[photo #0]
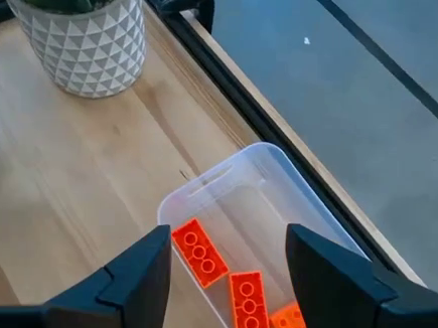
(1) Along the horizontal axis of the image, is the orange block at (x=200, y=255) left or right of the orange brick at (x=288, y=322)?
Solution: left
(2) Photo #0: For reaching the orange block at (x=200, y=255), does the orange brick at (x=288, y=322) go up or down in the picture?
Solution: up
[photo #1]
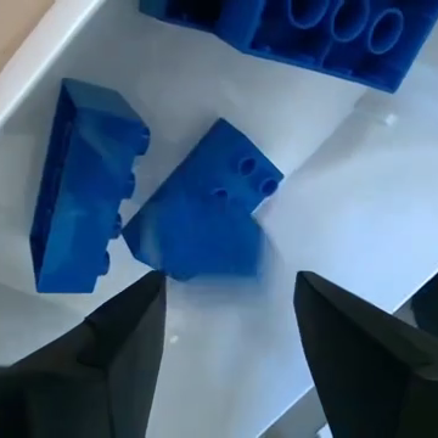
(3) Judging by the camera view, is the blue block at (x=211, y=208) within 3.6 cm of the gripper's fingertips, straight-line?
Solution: No.
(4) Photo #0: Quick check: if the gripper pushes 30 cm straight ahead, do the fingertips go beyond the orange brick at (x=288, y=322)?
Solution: Yes.
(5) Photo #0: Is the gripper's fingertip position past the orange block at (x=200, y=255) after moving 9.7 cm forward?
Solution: No.
